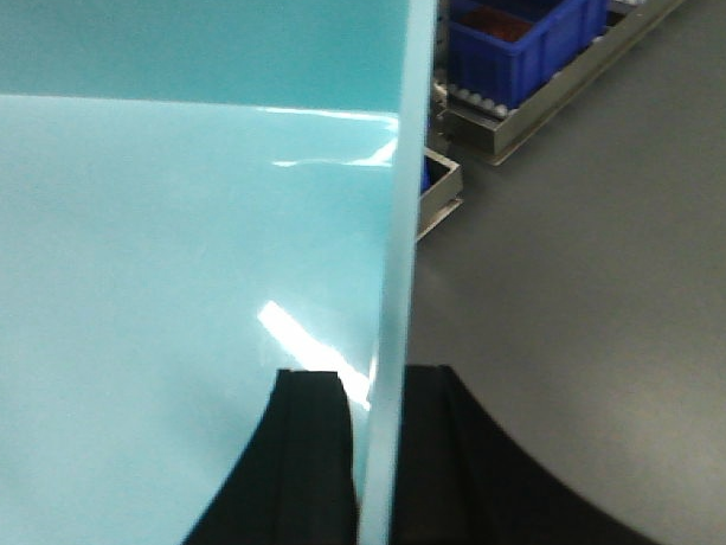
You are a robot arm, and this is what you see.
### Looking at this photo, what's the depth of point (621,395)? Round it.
116 centimetres

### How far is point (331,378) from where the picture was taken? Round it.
11 centimetres

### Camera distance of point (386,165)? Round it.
21 centimetres

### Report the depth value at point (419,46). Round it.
12 centimetres

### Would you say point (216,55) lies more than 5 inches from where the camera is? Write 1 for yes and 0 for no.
1

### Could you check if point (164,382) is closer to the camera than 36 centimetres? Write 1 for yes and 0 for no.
1

